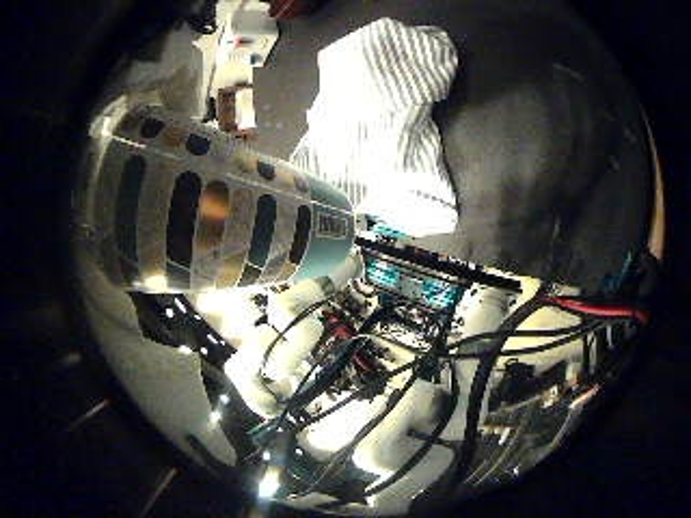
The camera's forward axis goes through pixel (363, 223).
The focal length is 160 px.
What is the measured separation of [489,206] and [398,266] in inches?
12.41

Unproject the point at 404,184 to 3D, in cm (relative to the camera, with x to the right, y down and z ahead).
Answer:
(5.6, -5.0, 23.1)

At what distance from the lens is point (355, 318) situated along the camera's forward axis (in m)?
2.188

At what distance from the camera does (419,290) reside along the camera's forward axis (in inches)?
17.36

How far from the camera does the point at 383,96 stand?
162 mm

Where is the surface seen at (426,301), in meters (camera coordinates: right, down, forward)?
(0.188, 0.257, 0.455)

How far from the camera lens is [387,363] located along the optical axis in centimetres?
246.0

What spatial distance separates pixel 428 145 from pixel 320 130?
0.163m

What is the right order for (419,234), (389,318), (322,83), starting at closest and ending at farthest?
(322,83) → (419,234) → (389,318)

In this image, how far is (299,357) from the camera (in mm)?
299

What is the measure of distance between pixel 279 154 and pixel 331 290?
0.474m

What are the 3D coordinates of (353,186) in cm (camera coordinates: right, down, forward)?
(-2.2, -5.4, 26.9)

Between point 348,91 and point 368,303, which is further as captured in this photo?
point 368,303

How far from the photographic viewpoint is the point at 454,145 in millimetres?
199

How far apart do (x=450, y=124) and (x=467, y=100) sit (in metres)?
0.043

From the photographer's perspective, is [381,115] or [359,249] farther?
[359,249]

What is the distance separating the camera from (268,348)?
0.252 m

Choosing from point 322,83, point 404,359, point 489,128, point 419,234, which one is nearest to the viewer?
point 489,128

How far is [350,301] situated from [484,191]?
2588 millimetres

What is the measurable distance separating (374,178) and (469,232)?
175 millimetres

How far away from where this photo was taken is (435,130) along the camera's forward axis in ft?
0.621

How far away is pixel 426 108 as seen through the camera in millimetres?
160

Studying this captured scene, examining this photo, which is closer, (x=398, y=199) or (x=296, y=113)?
(x=398, y=199)
